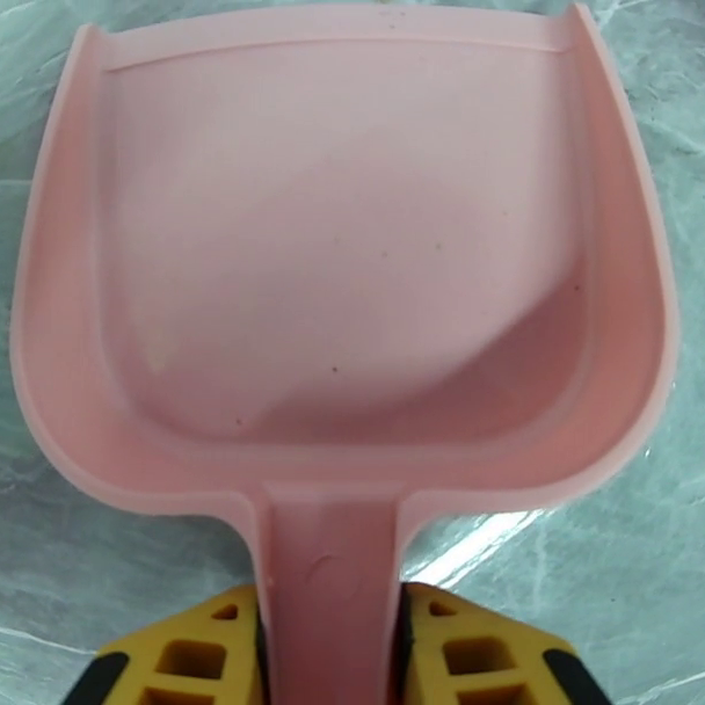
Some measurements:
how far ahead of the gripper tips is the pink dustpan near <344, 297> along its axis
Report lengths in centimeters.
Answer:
4.7
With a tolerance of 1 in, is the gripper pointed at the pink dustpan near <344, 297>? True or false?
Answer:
False.
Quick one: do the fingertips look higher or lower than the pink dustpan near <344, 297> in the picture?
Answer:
Lower.
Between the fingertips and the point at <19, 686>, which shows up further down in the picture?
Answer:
The point at <19, 686>.
